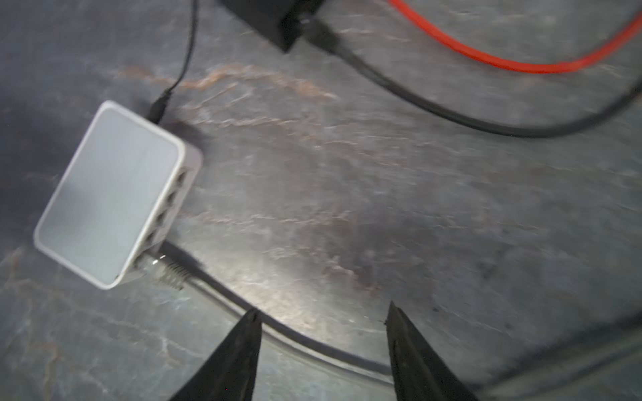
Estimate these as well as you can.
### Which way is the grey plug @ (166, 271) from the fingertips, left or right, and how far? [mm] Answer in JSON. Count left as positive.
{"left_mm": 108}

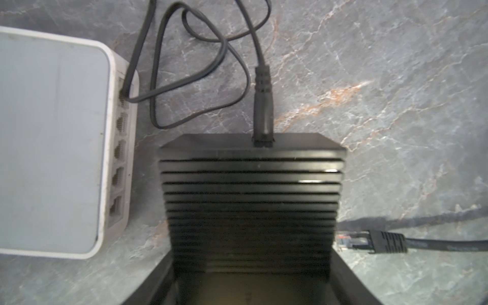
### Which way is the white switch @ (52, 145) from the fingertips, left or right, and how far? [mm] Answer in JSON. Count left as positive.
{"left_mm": 95}

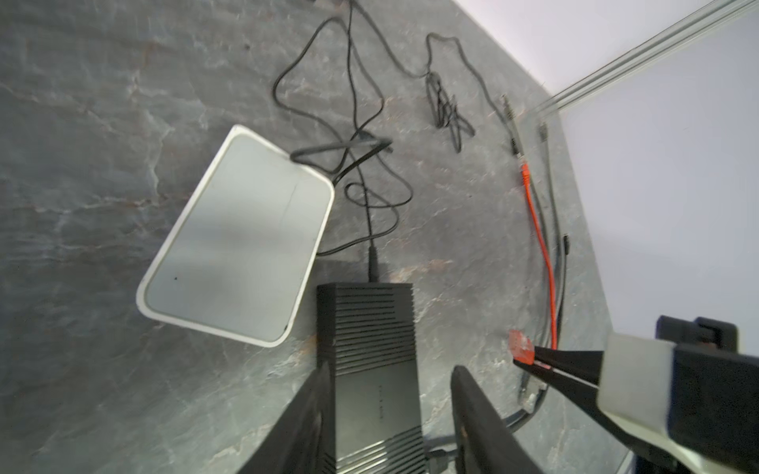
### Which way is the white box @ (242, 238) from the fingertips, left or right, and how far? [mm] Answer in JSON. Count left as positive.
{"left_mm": 74}

